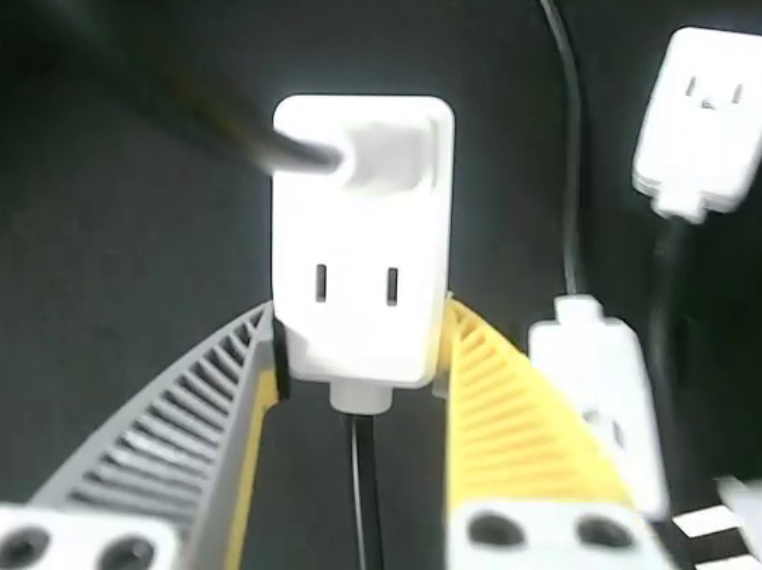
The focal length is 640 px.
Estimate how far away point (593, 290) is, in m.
0.203
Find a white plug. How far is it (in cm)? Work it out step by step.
Location: (714, 97)
Edges: (682, 216), (732, 32)
Size in the image = √((732 - 682)² + (216 - 32)²) = 191 px
Actual size ≈ 5.8 cm
Depth = focal length × actual size / size in the image = 640 × 5.8 / 191 = 19.4 cm
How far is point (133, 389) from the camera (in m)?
0.255
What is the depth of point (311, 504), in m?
0.217
